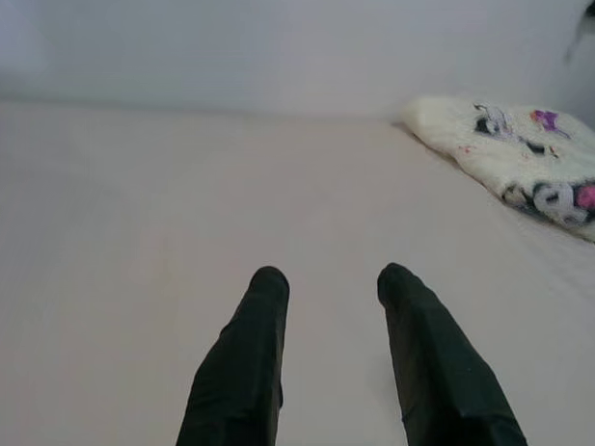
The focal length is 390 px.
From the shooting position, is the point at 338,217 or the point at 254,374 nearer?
the point at 254,374

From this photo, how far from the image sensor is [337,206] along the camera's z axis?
0.67 metres

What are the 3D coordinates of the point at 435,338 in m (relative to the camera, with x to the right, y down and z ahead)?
(0.026, 0.022, 0.073)

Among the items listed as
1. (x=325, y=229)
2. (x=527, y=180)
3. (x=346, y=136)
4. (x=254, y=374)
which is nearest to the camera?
(x=254, y=374)

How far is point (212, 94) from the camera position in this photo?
35.06 inches

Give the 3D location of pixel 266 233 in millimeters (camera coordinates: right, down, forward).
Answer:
(-45, 16, 584)

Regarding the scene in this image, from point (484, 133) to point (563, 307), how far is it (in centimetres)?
51.1

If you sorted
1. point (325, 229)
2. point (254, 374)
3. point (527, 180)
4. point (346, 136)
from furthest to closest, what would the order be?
point (346, 136)
point (527, 180)
point (325, 229)
point (254, 374)

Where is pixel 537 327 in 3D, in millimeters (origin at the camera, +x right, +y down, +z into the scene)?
(322, 141, 519)

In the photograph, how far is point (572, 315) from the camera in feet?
1.80

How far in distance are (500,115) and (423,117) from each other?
25.1cm

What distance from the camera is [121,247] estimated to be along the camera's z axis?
516mm

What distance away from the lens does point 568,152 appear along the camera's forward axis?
974 millimetres

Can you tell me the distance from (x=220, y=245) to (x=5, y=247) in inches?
10.19

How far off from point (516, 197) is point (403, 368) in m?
0.79

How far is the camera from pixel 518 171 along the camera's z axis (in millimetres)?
780

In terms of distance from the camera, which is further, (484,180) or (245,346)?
(484,180)

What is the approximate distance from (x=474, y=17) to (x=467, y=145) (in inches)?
13.12

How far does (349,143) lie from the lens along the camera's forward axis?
879 millimetres

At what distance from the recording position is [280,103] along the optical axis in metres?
0.94

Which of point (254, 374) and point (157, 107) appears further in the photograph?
point (157, 107)

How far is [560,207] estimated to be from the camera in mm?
706

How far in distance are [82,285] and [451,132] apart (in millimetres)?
814
